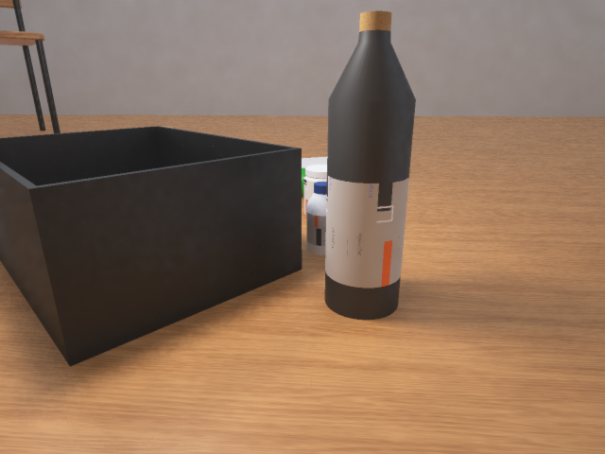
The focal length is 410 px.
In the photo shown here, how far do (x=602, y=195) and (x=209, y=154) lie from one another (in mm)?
896

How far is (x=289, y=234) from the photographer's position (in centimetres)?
54.3

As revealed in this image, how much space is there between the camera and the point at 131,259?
15.66 inches

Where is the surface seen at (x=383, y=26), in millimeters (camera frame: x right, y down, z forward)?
(76, -187, 383)

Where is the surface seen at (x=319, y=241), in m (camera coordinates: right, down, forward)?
(0.026, 0.022, 0.618)

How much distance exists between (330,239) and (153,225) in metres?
0.185

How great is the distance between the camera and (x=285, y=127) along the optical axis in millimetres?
2401

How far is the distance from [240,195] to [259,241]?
69 mm

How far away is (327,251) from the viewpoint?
462 mm

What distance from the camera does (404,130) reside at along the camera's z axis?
39.4 centimetres

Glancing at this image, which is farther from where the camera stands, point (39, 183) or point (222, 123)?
point (222, 123)

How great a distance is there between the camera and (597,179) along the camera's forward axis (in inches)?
43.53

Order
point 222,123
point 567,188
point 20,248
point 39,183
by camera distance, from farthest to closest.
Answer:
point 222,123 > point 567,188 > point 39,183 > point 20,248

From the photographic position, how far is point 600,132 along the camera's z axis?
6.893 feet

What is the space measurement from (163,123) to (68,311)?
2489 millimetres

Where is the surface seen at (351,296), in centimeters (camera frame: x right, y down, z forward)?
(5.3, 7.6, 44.8)

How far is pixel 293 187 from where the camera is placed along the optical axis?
52.7 centimetres

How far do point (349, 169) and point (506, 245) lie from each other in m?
0.391

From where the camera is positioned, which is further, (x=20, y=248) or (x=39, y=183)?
(x=39, y=183)

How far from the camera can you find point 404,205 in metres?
0.429

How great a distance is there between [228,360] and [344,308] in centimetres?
14.1

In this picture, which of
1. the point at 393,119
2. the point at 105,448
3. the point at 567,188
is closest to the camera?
the point at 105,448
